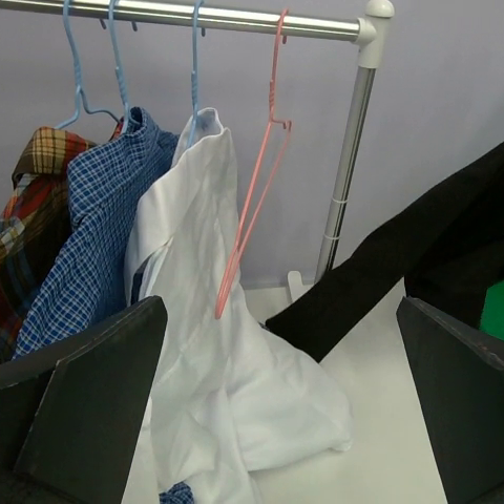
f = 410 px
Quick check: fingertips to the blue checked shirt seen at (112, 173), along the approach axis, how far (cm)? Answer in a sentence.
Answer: It's 19.3cm.
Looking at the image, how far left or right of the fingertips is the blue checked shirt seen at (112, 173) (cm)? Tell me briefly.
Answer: Roughly 14.8cm to the left.
